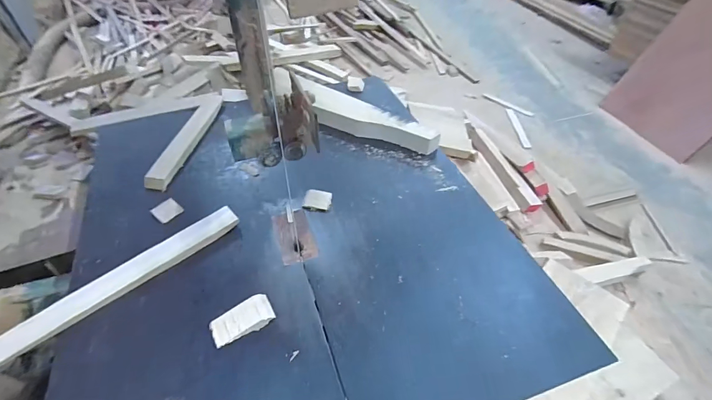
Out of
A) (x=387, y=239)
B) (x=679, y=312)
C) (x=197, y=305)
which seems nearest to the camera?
(x=197, y=305)

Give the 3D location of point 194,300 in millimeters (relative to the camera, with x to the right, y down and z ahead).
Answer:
(-235, 146, 505)

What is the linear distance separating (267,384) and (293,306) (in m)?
0.106

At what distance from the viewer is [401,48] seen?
2.694 m

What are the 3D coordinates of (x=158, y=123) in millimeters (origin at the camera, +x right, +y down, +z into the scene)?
(-450, -175, 792)

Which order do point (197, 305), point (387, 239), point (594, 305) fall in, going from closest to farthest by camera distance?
point (197, 305) < point (387, 239) < point (594, 305)

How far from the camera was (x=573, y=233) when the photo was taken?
4.926 feet

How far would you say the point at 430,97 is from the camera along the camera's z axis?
232.7 cm

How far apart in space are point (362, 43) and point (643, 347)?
2.353 metres

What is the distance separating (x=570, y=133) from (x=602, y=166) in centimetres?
24.6

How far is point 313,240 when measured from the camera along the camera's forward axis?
588mm

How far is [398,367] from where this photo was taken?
1.489 ft

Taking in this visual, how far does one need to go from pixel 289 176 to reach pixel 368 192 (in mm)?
155

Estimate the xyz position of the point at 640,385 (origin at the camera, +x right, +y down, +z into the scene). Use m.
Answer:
(0.830, 0.546, 1.076)

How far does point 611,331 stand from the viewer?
1.148m

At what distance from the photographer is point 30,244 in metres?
0.638

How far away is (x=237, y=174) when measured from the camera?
0.688m

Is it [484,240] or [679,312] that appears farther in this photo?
[679,312]

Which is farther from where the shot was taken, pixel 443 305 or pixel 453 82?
pixel 453 82

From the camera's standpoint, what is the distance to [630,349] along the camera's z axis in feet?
3.688

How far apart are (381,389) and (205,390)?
0.715 ft

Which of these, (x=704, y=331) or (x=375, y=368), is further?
(x=704, y=331)

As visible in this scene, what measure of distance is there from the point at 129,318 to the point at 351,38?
254.3 cm
